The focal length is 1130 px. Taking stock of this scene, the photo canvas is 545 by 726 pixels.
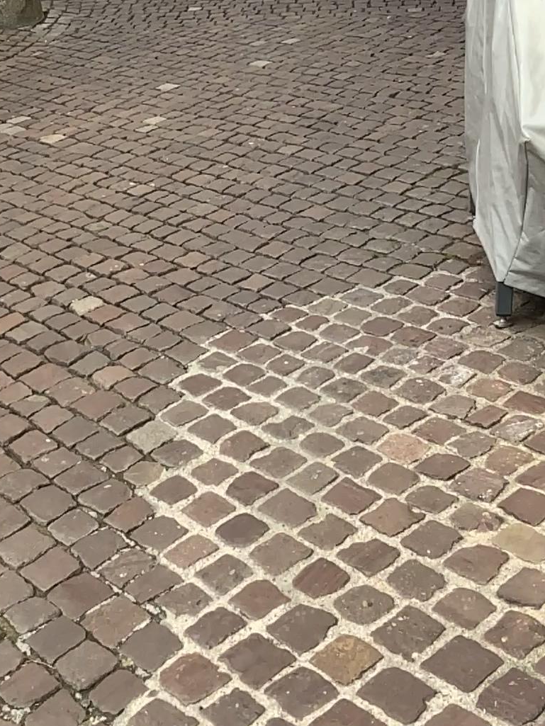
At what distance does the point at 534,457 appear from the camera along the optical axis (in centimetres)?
255

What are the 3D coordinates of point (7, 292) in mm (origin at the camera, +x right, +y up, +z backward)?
(-846, 223, -3577)

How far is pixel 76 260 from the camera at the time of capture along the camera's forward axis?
3766mm

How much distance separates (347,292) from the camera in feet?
11.1

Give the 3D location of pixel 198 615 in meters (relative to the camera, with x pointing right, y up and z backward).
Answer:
(-0.14, -0.47, -2.18)

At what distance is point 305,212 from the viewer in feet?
13.0

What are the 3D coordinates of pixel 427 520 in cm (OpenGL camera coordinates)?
(31, -32, -239)

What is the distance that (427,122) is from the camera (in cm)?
469

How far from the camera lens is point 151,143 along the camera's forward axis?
4.82 metres

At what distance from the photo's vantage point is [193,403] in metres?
2.88

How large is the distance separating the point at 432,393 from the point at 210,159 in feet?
6.78

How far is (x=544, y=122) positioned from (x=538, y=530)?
928 millimetres

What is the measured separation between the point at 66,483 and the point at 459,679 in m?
1.02

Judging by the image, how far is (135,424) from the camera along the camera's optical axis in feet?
9.22

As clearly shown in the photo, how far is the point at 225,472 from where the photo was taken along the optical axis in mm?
2600
